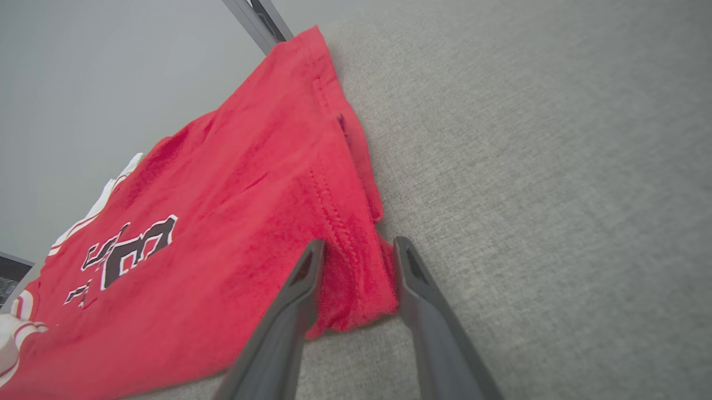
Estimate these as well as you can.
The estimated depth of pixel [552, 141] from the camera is 9.6cm.
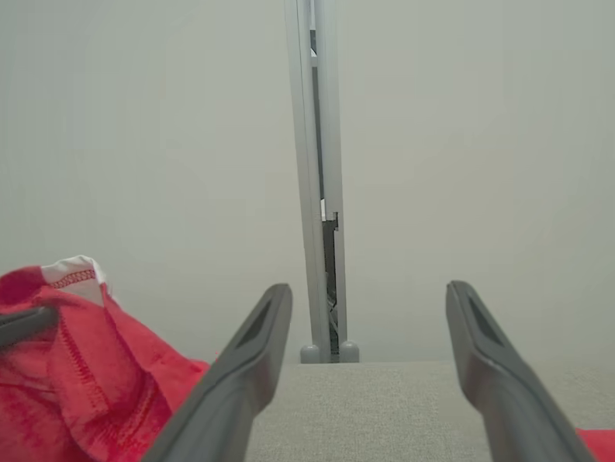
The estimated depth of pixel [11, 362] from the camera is 18.3cm.
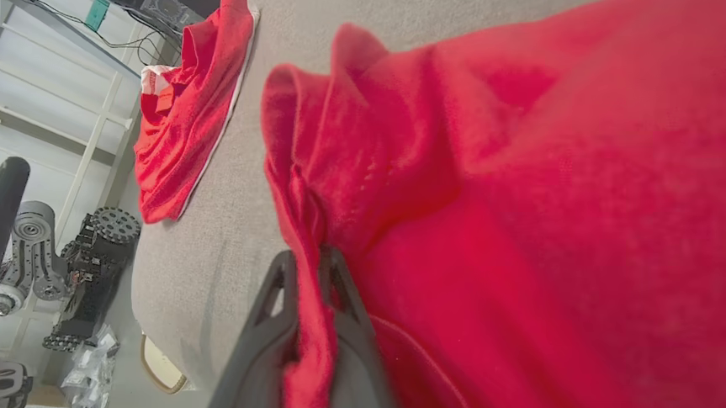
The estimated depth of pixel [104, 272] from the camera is 153.7cm.
